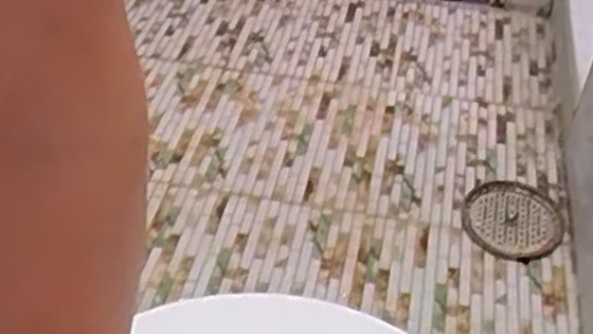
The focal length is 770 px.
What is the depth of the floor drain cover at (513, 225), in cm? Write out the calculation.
Endpoints: (462, 224), (564, 224)
Real size ~ 15.1 cm
Size in pixels = 564 - 462 = 102 px
Depth = focal length * real size / size in pixels = 770 * 15.1 / 102 = 114.0 cm
